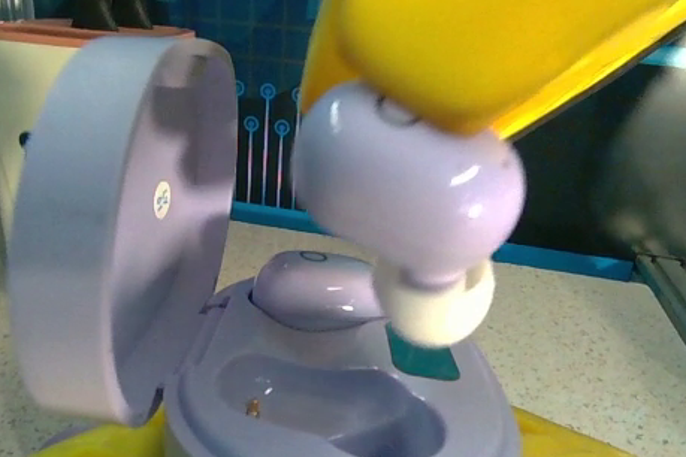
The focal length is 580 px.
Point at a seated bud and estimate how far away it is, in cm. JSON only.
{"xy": [311, 288], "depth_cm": 8.3}
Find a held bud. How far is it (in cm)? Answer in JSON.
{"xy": [405, 184], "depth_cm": 4.7}
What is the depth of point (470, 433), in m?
0.061
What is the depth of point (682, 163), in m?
0.581
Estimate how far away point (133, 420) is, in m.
0.063
